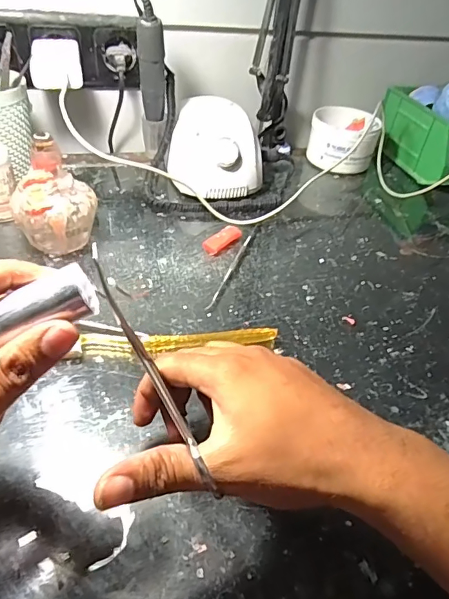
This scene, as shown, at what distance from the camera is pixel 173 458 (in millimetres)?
210

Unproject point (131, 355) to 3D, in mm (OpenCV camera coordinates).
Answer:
(-70, 43, 350)

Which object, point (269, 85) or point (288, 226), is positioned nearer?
point (288, 226)

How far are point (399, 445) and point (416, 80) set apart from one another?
24.59 inches

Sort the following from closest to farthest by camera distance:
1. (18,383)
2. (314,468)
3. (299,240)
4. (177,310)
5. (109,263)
(18,383), (314,468), (177,310), (109,263), (299,240)

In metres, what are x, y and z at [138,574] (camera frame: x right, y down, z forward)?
(-0.046, 0.146, 0.246)

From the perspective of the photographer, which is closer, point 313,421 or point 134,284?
point 313,421

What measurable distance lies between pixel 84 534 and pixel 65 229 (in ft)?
0.84

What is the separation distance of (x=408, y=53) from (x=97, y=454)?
67.2 cm

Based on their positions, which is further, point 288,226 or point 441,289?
point 288,226

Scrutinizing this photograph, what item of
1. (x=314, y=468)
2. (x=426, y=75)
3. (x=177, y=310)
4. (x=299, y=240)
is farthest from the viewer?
(x=426, y=75)

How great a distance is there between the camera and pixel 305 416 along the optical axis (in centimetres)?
22.6

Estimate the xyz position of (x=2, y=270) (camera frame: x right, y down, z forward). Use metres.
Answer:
(-0.098, -0.013, 0.206)

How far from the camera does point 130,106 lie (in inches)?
23.64

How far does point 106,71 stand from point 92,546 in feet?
1.72

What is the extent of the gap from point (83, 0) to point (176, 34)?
0.12 m

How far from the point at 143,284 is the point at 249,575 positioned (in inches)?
9.92

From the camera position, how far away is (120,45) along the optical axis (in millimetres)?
562

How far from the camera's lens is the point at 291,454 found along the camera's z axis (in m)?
0.22

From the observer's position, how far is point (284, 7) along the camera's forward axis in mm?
534

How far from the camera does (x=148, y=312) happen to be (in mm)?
397

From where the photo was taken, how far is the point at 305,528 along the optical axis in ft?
0.89

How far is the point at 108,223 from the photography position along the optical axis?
49.1 centimetres
